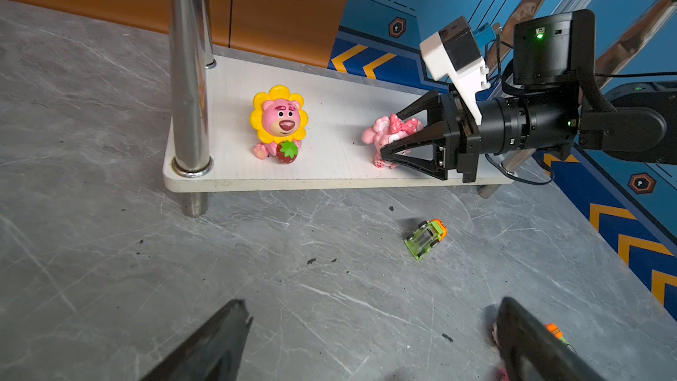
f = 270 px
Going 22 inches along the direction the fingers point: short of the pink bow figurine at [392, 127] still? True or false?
False
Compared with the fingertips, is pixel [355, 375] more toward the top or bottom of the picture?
Bottom
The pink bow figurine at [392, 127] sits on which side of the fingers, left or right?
right
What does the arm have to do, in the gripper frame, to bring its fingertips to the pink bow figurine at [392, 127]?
Right 1.1 inches, then down 0.9 inches, then forward 9.5 inches
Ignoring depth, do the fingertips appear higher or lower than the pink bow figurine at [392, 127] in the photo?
Lower
